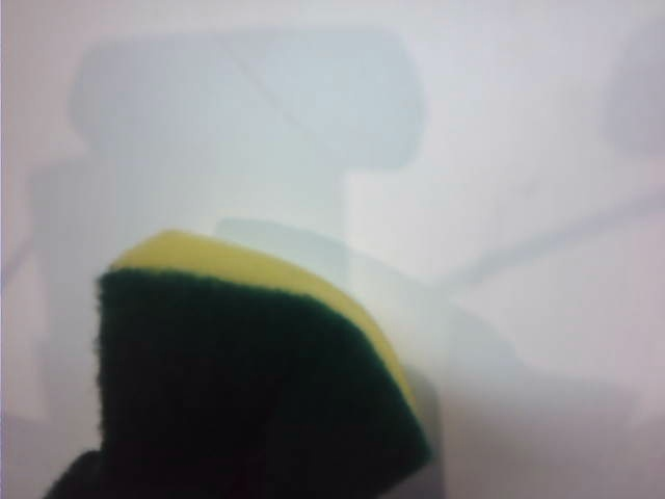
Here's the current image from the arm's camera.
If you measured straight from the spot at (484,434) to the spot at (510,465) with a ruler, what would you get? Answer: ~0.008 meters
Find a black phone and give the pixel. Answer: No black phone visible
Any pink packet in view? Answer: No
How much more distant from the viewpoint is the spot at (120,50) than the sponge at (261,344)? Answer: ~0.034 meters
